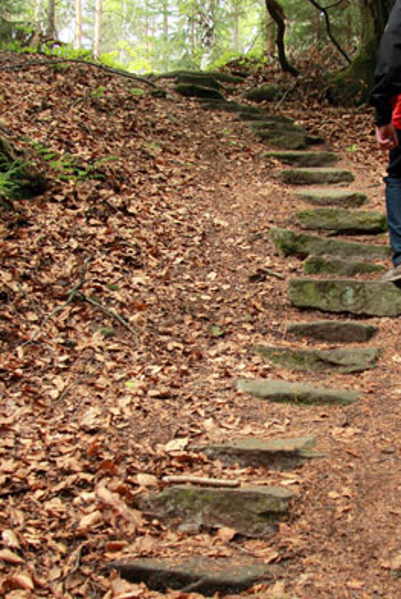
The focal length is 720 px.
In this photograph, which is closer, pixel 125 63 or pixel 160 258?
pixel 160 258

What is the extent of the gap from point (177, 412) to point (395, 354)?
60.7 inches

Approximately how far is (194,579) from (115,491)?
2.43 ft

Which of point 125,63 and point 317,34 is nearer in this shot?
point 317,34

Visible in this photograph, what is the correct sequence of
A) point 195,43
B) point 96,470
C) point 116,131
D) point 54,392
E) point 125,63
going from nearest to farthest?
point 96,470 < point 54,392 < point 116,131 < point 195,43 < point 125,63

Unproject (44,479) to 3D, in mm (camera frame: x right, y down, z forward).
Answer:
(-751, 880, 3536)

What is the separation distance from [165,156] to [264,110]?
2.78m

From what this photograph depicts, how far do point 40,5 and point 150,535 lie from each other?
31220mm

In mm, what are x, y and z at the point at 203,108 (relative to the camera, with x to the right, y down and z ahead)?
(68, -2625, 10385)

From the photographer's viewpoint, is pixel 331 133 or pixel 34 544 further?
pixel 331 133

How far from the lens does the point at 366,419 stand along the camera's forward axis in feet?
13.0

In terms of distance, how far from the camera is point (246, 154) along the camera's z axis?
889 cm

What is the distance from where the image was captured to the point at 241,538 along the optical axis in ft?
10.4

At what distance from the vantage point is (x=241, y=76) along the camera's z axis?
12.4 metres

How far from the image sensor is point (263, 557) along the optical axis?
2984mm

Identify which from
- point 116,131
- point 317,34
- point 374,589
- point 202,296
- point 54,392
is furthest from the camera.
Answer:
point 317,34

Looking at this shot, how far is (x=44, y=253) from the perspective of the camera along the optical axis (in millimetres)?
5721

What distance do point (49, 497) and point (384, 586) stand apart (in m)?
1.61

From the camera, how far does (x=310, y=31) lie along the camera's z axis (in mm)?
14028

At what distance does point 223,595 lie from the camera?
9.21 feet

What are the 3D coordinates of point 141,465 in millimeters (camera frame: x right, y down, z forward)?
(-300, 853, 3677)

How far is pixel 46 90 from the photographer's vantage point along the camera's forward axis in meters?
8.92

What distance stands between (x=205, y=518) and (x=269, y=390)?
1.24 m
